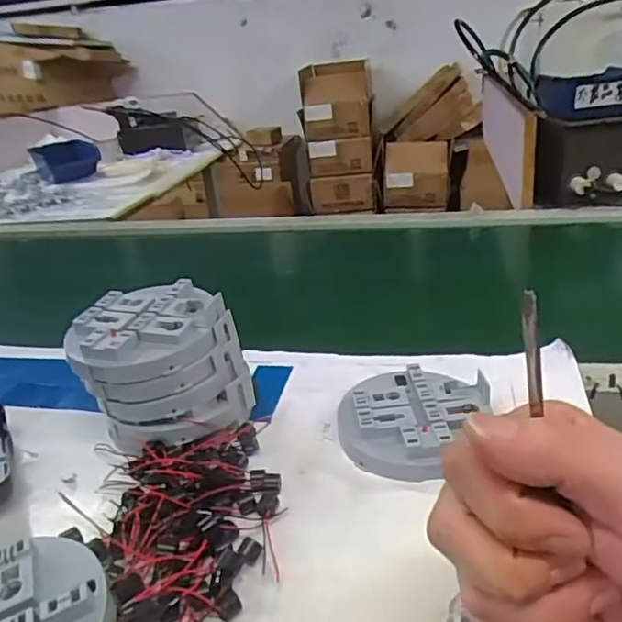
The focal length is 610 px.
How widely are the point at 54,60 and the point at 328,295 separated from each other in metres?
1.911

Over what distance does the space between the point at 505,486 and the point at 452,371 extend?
309mm

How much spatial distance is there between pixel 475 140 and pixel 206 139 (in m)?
1.249

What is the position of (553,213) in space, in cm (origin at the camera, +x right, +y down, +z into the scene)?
(34.1, -13.7, 85.2)

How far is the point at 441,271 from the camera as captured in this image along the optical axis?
1.017 metres

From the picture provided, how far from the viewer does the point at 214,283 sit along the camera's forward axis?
1.064m

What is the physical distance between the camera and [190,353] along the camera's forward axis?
1.277 ft

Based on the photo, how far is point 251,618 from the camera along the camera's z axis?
11.55 inches

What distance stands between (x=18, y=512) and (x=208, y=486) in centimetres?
11.8

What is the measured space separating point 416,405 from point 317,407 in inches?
3.09

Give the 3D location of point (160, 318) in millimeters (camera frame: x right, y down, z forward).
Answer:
(-100, 5, 403)

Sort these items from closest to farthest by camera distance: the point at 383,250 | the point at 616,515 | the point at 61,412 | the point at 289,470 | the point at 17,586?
the point at 616,515 → the point at 17,586 → the point at 289,470 → the point at 61,412 → the point at 383,250

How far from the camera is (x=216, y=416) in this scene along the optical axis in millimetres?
403

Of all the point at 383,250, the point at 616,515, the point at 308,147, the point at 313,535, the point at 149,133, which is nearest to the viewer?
the point at 616,515

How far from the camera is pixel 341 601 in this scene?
299mm

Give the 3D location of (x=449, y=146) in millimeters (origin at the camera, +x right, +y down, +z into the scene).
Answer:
(560, -663, 2444)

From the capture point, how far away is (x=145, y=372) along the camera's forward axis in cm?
37.9

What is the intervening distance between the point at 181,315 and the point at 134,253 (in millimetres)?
632

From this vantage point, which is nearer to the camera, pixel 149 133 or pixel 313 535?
pixel 313 535

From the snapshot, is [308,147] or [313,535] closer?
[313,535]

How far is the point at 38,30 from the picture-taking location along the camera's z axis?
2.382m

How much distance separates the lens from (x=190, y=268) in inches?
40.79

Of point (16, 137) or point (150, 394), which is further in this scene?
point (16, 137)
